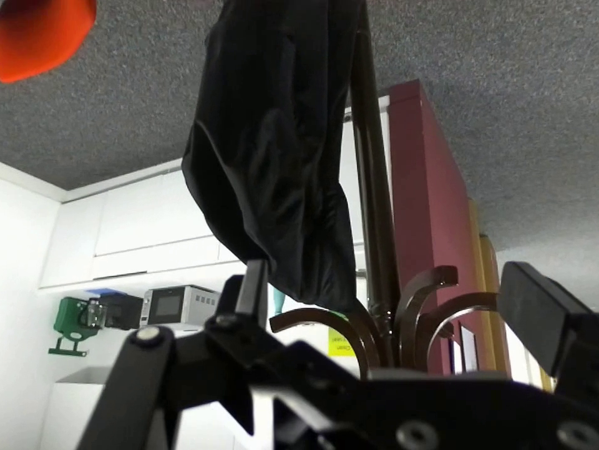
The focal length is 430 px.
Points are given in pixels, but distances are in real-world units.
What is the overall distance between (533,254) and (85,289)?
15.046 feet

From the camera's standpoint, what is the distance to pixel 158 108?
253.5 cm

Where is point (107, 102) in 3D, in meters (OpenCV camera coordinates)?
(-1.125, -0.714, 2.500)

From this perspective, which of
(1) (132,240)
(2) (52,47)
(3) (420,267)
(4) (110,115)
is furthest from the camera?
(1) (132,240)

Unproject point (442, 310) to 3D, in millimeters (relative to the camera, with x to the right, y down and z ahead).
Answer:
(160, 96, 475)

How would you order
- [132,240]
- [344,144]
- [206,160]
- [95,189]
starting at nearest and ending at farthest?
[206,160], [344,144], [132,240], [95,189]

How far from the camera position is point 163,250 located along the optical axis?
2771 millimetres

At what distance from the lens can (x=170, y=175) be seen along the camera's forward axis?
298.9 centimetres

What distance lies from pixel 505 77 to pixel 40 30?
206.2 cm

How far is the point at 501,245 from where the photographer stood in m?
4.629

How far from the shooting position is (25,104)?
254.4 centimetres

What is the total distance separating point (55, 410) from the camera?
3.234 meters

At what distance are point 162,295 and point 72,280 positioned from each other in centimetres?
80.7

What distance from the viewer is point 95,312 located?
131.86 inches

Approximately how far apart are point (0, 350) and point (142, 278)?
127.8 centimetres

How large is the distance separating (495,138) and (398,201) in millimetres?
1130

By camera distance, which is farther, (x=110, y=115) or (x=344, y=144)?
(x=110, y=115)

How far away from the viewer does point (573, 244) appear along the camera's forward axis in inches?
179.08

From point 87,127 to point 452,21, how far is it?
222.8cm

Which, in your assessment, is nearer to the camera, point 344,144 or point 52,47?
point 52,47

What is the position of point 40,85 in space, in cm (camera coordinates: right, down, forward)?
(-144.1, -77.6, 237.7)

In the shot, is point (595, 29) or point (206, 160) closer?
point (206, 160)

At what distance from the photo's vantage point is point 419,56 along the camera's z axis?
2073 millimetres
